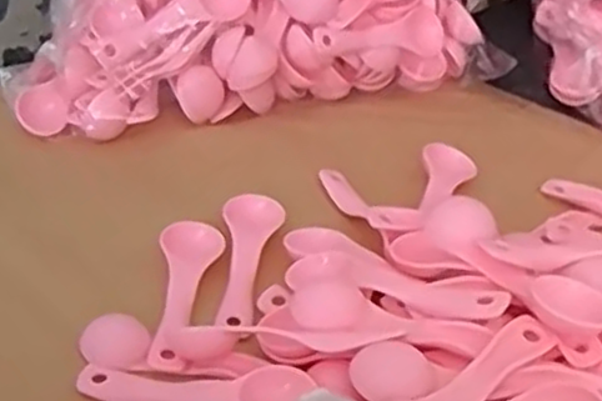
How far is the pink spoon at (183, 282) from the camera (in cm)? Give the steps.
Edge pixels: (199, 221), (151, 367)
Physical size across the view ≈ 8.0 cm
Apparent size = √((199 - 151)² + (367 - 221)²) = 154 px
Focal length ≈ 830 px
Distance = focal length · physical size / apparent size = 830 · 8.0 / 154 = 43.1 cm
